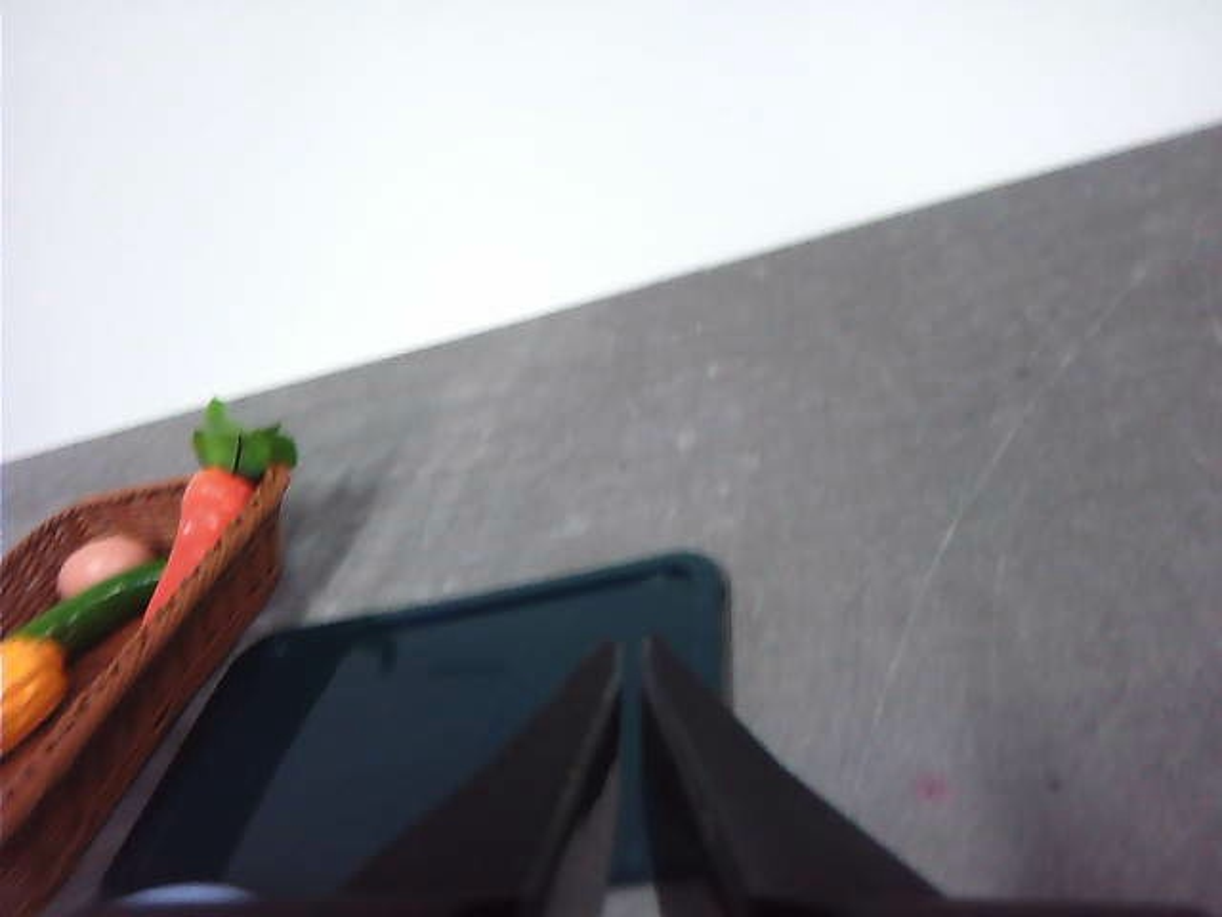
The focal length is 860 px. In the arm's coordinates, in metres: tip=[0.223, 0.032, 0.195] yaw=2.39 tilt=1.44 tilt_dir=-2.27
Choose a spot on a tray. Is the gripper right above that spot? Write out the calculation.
Tray: at (384, 726)
Where the gripper would land: below the picture
Error right in the picture ≈ -0.177 m
Error up in the picture ≈ 0.184 m
Picture right, in the arm's axes = (cos(yaw), sin(yaw)) = (cos(2.39), sin(2.39)) = (-0.731, 0.683)
Picture up, in the arm's axes = (-sin(yaw), cos(yaw)) = (-0.683, -0.731)
Move = error right * picture right + error up * picture up = -0.177 * (-0.731, 0.683) + 0.184 * (-0.683, -0.731) = (0.004, -0.255) m
New position = tip + move = (0.223, 0.032) + (0.004, -0.255) = (0.227, -0.223) m
Length of the move = sqrt(0.004^2 + (-0.255)^2) = 0.255 m
Lined up (within 0.02 m)? 0.255 >= 0.02, so no
